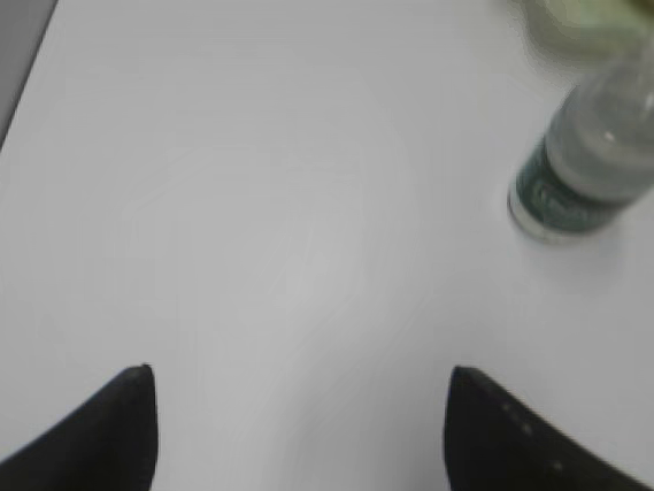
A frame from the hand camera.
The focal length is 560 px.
The left/right gap between the gripper fingers and the bottle at x=591, y=166 measures 13 centimeters to the right.
The distance between the lens and the bottle at x=591, y=166 is 26 centimeters.
In the gripper's frame, the bottle at x=591, y=166's up/down displacement from the approach line is 2 centimeters up.
